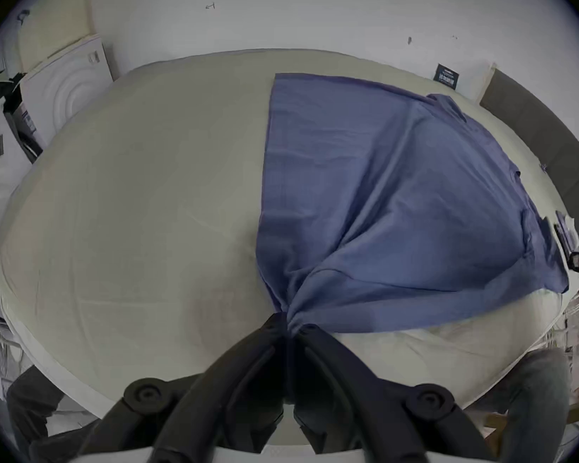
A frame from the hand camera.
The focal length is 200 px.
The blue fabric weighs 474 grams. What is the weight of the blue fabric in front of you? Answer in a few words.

474 grams

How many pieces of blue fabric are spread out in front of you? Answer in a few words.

One piece

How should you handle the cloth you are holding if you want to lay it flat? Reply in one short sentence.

Keep a light grip on its edge and pull it gently outward to smooth the folds before letting go.

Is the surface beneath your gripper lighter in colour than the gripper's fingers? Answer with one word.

Yes

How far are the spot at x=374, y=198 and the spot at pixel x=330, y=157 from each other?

~0.073 m.

